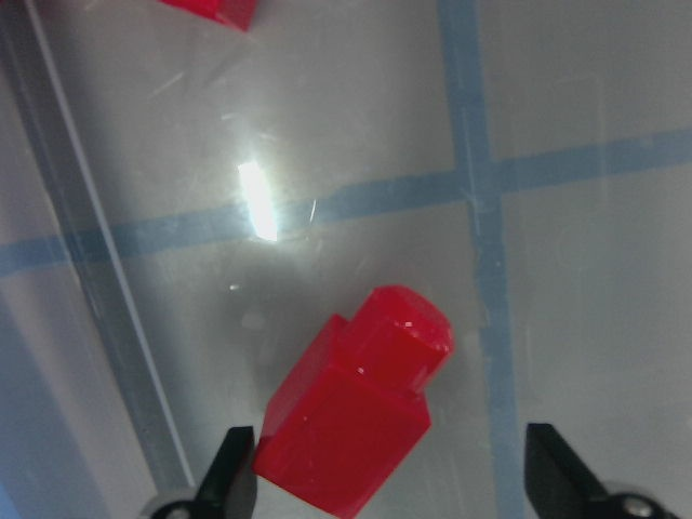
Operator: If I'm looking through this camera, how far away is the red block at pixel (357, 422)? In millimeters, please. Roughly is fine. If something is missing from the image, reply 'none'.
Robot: 125 mm
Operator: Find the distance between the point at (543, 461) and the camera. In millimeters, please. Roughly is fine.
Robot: 133 mm
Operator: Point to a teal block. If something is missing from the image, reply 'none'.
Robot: none
